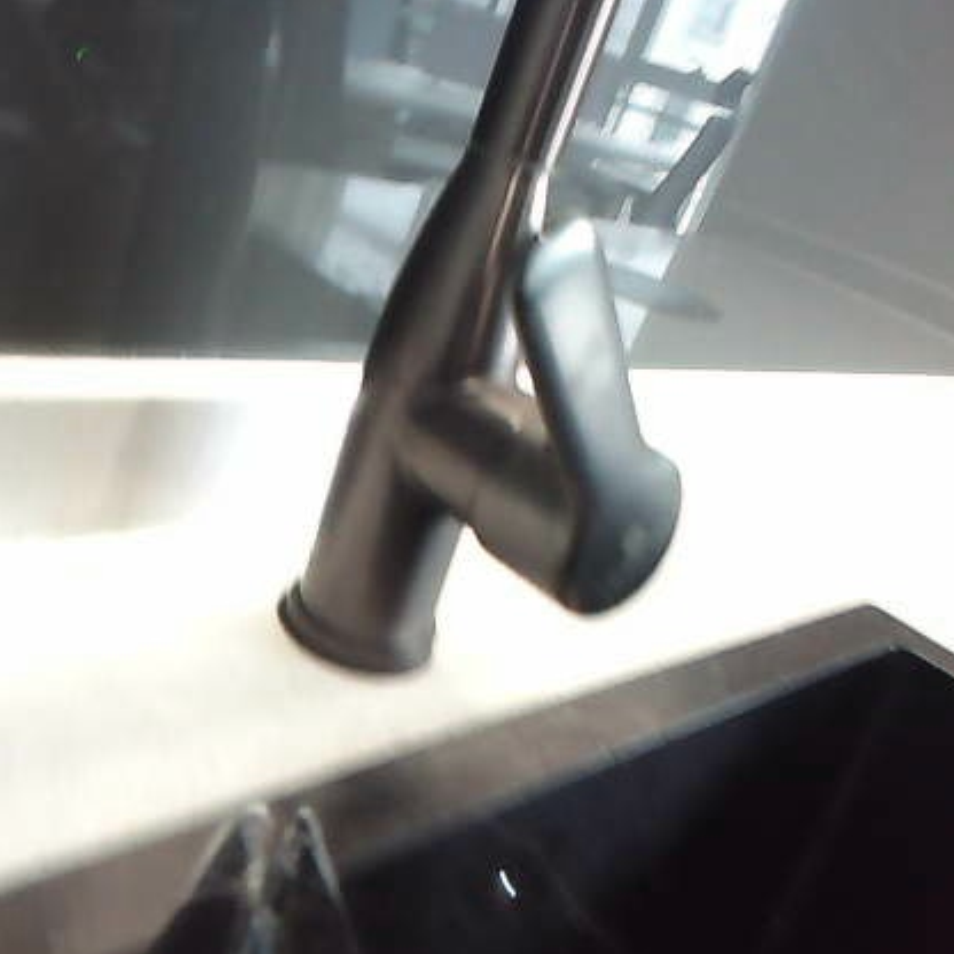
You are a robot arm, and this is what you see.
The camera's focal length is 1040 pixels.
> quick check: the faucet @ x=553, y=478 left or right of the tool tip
right
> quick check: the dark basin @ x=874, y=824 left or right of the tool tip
right
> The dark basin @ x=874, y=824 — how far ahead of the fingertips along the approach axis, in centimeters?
22.9 cm
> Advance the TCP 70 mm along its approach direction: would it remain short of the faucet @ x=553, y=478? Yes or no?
yes
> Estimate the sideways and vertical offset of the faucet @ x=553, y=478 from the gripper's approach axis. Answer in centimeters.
right 4.8 cm / down 4.3 cm
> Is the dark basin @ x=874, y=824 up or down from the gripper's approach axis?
down
